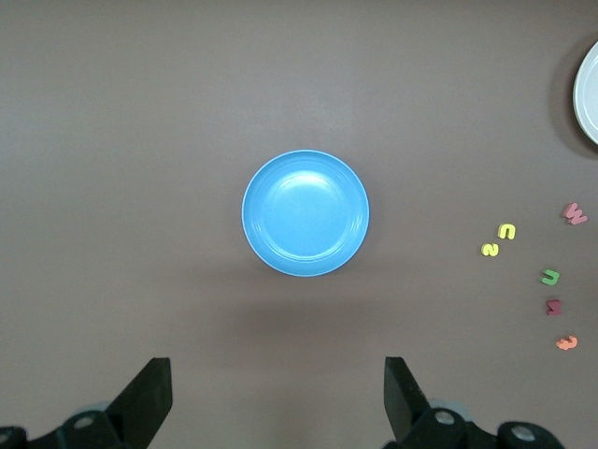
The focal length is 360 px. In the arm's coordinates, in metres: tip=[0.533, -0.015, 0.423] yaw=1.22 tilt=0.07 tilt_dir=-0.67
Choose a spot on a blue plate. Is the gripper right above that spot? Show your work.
Blue plate: pixel (306, 208)
Spot straight below the gripper: (301, 225)
Offset right in the picture: about 0.008 m
Offset up in the picture: about 0.028 m
Picture right, in the arm's axes = (cos(yaw), sin(yaw)) = (cos(1.22), sin(1.22)) = (0.344, 0.939)
Picture up, in the arm's axes = (-sin(yaw), cos(yaw)) = (-0.939, 0.344)
Move = offset right * picture right + offset up * picture up = 0.008 * (0.344, 0.939) + 0.028 * (-0.939, 0.344) = (-0.024, 0.017) m
New position = tip + move = (0.533, -0.015) + (-0.024, 0.017) = (0.509, 0.002) m
Distance to move = sqrt((-0.024)^2 + 0.017^2) = 0.029 m
Lined up (within 0.02 m)? 0.029 >= 0.02, so no
